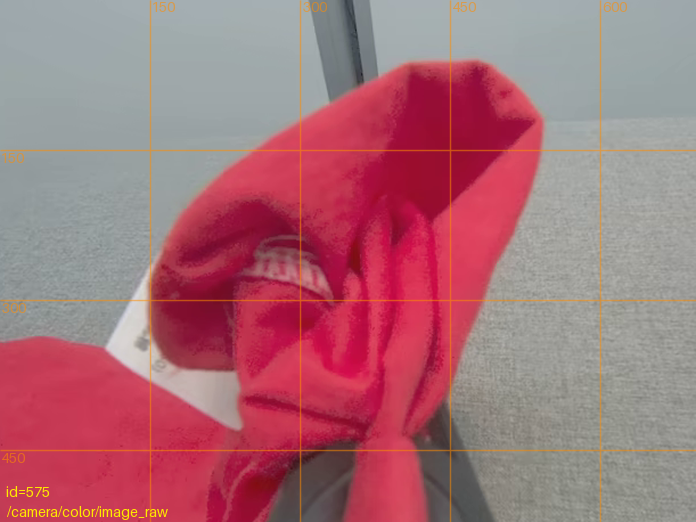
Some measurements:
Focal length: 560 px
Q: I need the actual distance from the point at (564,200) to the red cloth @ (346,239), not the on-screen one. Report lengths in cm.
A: ~21.9 cm.
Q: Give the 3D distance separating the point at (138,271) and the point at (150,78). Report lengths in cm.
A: ~54.2 cm.
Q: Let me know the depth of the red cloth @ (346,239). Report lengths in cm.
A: ~9.7 cm.
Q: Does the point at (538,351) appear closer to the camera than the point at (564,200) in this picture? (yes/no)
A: Yes.
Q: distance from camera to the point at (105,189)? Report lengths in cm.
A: ~36.3 cm.
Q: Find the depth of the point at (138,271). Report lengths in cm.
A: ~28.2 cm.
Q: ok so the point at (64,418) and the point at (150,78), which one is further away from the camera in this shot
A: The point at (150,78).
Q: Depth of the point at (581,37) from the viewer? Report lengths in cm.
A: ~60.8 cm.
